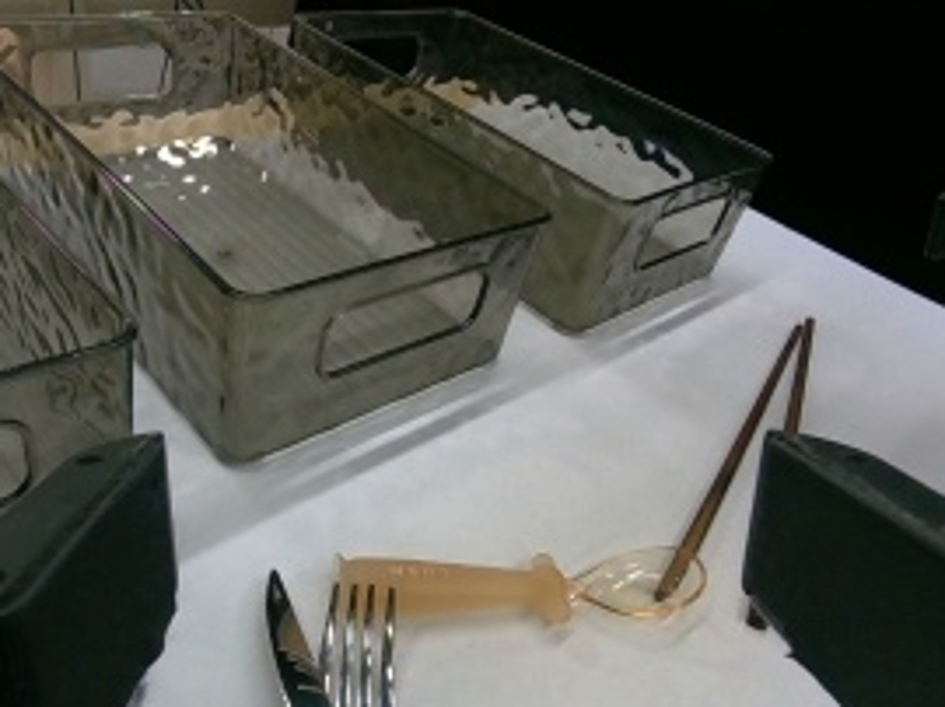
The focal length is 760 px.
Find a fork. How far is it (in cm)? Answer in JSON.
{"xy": [355, 663], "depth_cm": 23.0}
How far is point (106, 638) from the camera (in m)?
0.077
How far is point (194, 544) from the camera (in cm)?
25.3
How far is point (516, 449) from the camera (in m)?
0.319
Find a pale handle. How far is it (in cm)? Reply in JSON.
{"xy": [442, 586], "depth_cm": 25.5}
